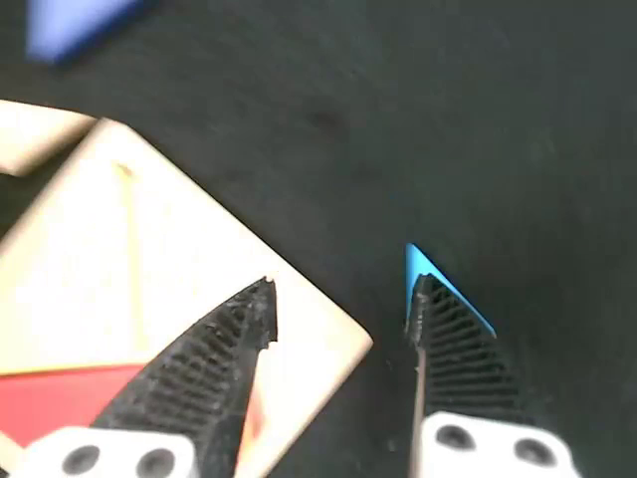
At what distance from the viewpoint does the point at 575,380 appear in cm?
19.6

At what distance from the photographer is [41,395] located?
6.37 inches

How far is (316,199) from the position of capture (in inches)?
7.02

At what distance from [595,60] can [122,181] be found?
20.0cm

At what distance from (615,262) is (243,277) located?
16.0cm

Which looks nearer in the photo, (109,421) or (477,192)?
(109,421)

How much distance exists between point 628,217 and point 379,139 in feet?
0.380

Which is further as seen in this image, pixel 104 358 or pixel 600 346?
pixel 600 346

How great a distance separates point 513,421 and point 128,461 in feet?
0.220

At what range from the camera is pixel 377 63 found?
0.591ft

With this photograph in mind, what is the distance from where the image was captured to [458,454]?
0.074 meters

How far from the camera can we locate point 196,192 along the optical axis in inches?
6.71

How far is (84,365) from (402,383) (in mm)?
123

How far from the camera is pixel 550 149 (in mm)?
191

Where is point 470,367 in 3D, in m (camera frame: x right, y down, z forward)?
(0.033, 0.029, 0.096)

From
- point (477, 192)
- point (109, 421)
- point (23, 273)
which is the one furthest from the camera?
point (477, 192)

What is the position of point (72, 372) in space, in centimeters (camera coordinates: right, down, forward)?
(-8.7, 5.1, 16.4)

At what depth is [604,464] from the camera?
0.199m

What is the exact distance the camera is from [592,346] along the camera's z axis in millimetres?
197

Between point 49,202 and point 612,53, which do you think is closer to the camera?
point 49,202

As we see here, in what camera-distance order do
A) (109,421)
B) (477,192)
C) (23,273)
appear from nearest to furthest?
(109,421), (23,273), (477,192)

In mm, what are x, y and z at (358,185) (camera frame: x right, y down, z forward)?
(18, -19, 180)

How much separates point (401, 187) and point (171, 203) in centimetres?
9.0
